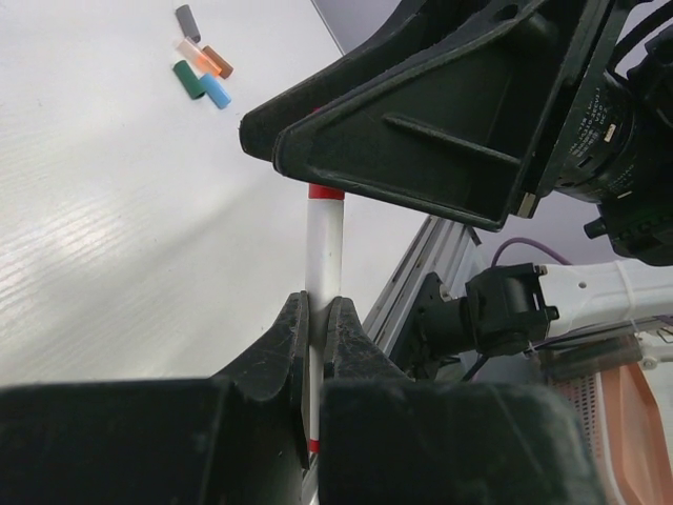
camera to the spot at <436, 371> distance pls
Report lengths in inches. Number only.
19.6
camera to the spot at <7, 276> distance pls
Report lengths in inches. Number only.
8.4
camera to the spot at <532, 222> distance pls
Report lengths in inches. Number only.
27.5
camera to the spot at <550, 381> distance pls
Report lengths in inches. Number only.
29.7
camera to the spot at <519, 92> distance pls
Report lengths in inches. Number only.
5.4
